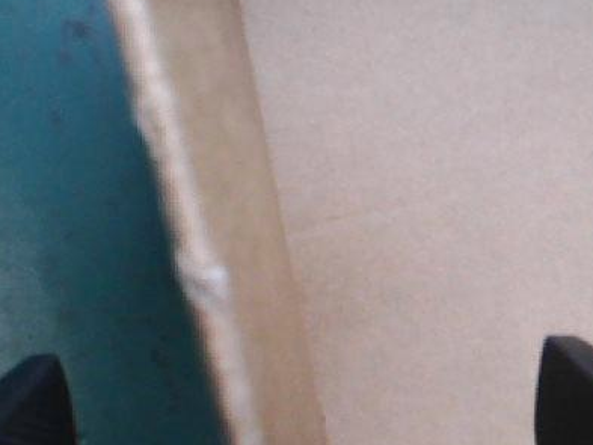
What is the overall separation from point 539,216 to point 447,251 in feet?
0.073

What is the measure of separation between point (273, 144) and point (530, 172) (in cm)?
5.8

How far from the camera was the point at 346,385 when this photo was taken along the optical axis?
0.178 m

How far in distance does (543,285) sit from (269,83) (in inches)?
3.10

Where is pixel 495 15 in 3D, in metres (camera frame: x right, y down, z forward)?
(0.043, -0.045, 0.161)

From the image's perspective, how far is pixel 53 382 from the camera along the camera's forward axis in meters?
0.110

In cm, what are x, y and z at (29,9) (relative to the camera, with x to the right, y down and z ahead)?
(-5.6, -4.5, 15.7)

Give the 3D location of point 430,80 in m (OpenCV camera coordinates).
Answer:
(0.030, -0.031, 0.164)

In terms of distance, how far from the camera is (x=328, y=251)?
17.0 centimetres

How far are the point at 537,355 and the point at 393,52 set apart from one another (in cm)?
7.9

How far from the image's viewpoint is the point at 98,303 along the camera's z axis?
17.2 cm

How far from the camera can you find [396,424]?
0.594 ft

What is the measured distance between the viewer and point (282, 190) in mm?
167

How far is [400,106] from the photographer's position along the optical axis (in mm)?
164

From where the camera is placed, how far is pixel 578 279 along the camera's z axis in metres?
0.175

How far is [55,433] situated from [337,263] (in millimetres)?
78

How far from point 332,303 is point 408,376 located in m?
0.026

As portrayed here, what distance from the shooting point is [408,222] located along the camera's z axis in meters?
0.170
